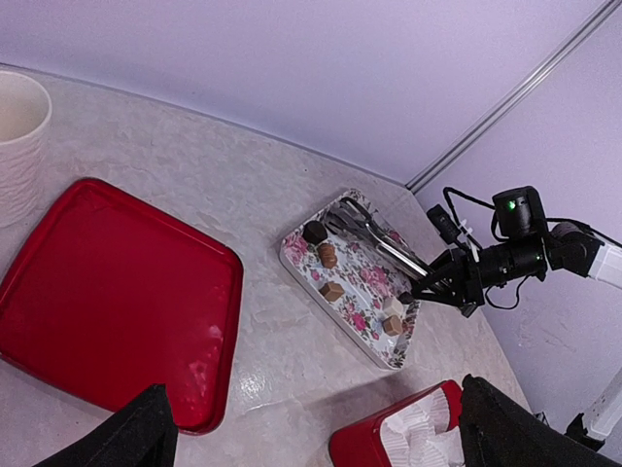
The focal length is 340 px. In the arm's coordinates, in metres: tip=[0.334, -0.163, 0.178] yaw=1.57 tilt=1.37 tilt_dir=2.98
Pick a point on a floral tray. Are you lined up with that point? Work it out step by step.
Floral tray: pixel (367, 277)
Going straight down, the gripper lands at: (160, 461)
Gap right in the picture: about 0.226 m
Gap up in the picture: about 0.290 m
Picture right, in the arm's axes = (cos(yaw), sin(yaw)) = (cos(1.57), sin(1.57)) = (0.001, 1.000)
Picture up, in the arm's axes = (-sin(yaw), cos(yaw)) = (-1.000, 0.001)
Move = gap right * picture right + gap up * picture up = 0.226 * (0.001, 1.000) + 0.290 * (-1.000, 0.001) = (-0.290, 0.226) m
New position = tip + move = (0.334, -0.163) + (-0.290, 0.226) = (0.044, 0.063) m
Distance to move = sqrt((-0.290)^2 + 0.226^2) = 0.368 m
Lined up (within 0.02 m)? 0.368 >= 0.02, so no
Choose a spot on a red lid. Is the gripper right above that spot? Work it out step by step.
Red lid: pixel (120, 297)
Going straight down, the gripper lands at: (160, 461)
Gap right in the picture: about -0.063 m
Gap up in the picture: about 0.112 m
Picture right, in the arm's axes = (cos(yaw), sin(yaw)) = (cos(1.57), sin(1.57)) = (0.001, 1.000)
Picture up, in the arm's axes = (-sin(yaw), cos(yaw)) = (-1.000, 0.001)
Move = gap right * picture right + gap up * picture up = -0.063 * (0.001, 1.000) + 0.112 * (-1.000, 0.001) = (-0.112, -0.063) m
New position = tip + move = (0.334, -0.163) + (-0.112, -0.063) = (0.222, -0.226) m
Distance to move = sqrt((-0.112)^2 + (-0.063)^2) = 0.129 m
Lined up (within 0.02 m)? 0.129 >= 0.02, so no
